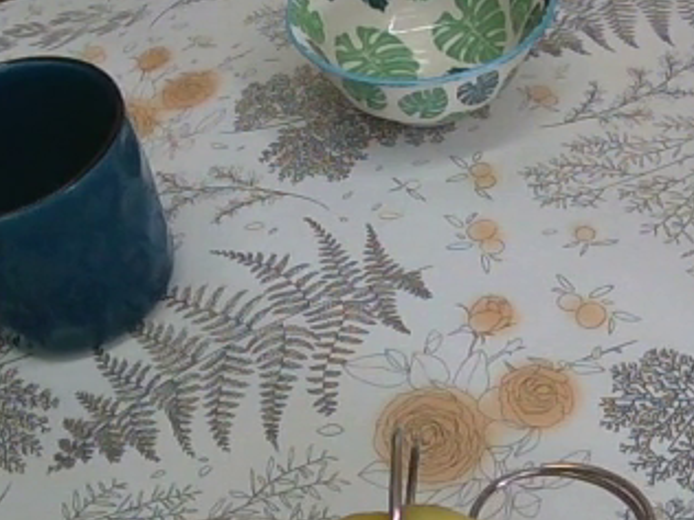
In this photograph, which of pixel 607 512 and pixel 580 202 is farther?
pixel 580 202

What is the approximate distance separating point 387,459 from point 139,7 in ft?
1.101

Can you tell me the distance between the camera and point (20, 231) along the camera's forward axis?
0.938 feet

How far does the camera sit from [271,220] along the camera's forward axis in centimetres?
38.4

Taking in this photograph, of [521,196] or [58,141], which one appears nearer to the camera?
[58,141]

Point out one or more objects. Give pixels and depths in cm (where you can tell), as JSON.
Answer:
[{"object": "ring", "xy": [563, 485]}, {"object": "bowl", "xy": [422, 18], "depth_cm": 44.0}, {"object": "table", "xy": [662, 262], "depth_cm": 34.2}, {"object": "mug", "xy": [25, 200]}]

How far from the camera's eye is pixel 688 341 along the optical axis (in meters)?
0.317

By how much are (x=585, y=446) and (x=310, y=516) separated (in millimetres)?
97

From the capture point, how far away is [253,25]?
0.487m

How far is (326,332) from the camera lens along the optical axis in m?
0.341

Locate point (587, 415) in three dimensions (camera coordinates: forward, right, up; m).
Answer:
(0.303, 0.086, -0.055)

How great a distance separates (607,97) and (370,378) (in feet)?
0.627

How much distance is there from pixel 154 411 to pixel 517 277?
15.1 centimetres

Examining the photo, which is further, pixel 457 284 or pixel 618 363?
pixel 457 284

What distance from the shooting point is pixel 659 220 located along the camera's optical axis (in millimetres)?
356

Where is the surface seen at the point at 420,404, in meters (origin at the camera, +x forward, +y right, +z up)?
(0.314, 0.027, -0.053)

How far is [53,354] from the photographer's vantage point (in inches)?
13.79

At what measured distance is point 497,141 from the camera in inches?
15.73
